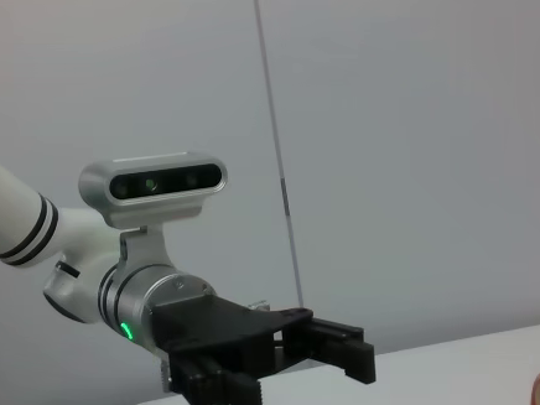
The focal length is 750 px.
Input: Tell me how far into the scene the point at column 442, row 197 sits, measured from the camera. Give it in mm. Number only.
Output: 880
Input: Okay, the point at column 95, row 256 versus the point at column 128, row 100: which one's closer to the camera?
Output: point at column 95, row 256
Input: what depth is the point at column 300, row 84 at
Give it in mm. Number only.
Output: 852
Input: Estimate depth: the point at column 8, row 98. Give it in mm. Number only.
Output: 825
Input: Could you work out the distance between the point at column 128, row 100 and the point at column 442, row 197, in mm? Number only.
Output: 377
